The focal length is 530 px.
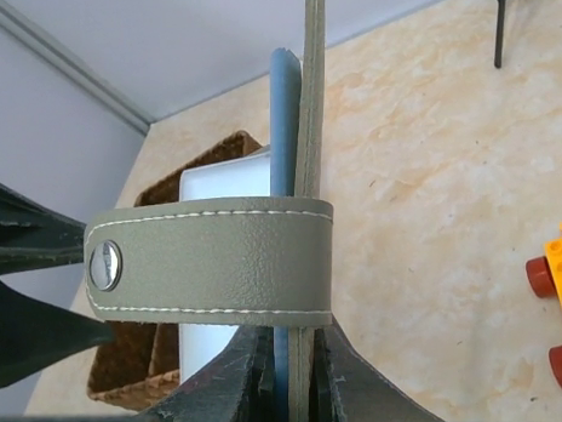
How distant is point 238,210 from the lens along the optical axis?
0.286 ft

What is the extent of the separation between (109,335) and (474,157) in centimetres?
32.7

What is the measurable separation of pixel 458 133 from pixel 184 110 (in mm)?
587

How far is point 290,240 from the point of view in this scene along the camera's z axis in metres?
0.087

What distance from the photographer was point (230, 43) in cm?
78.4

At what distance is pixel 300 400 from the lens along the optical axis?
0.090 metres

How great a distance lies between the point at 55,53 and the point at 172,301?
91.7 cm

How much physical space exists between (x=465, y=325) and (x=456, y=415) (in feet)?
0.212

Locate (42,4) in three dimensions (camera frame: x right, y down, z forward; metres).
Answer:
(-0.357, -0.310, 0.824)

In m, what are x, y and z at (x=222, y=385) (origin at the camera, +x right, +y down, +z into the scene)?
(-0.010, 0.029, 0.087)

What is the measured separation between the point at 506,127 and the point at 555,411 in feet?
0.787

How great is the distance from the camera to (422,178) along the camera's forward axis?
474 millimetres

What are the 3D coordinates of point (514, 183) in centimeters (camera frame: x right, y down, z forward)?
(18.5, -2.2, 40.8)

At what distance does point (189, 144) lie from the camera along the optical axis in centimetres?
82.2

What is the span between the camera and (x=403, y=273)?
43.1 cm

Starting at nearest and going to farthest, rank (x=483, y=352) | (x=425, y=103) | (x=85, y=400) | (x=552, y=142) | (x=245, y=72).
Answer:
(x=483, y=352) → (x=552, y=142) → (x=425, y=103) → (x=85, y=400) → (x=245, y=72)

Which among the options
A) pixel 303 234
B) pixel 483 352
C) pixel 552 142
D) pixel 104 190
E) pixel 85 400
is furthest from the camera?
pixel 104 190

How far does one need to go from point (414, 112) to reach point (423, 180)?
9.2cm

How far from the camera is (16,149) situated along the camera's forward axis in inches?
33.13

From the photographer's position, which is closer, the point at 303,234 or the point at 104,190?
the point at 303,234

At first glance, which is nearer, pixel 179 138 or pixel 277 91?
pixel 277 91

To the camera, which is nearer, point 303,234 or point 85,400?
point 303,234

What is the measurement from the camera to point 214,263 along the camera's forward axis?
87 millimetres
